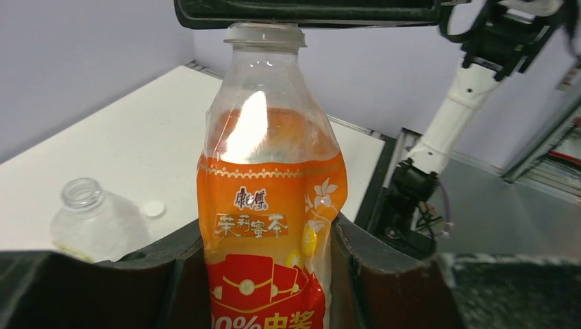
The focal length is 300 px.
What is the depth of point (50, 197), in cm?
56.5
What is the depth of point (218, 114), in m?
0.09
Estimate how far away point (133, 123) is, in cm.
74.4
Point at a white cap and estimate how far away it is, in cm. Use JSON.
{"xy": [253, 33], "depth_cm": 9.5}
